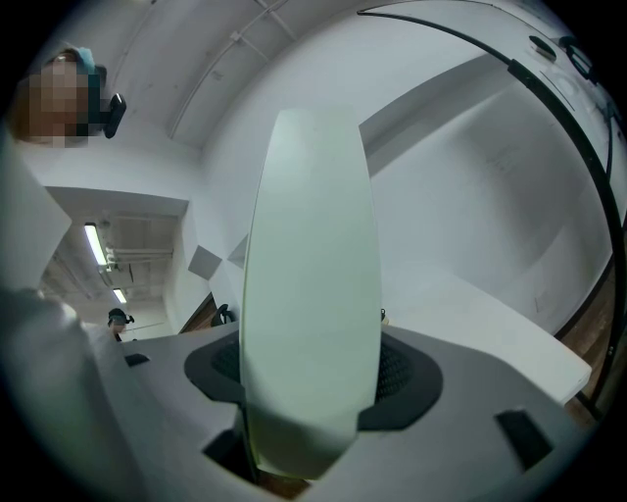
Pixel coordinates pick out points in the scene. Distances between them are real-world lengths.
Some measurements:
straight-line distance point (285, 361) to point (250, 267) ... 51mm
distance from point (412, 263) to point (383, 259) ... 130mm
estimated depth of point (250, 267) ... 73mm
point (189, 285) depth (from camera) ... 1673mm
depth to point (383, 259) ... 631mm
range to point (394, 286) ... 605mm
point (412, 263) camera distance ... 567mm
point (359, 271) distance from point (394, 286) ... 652mm
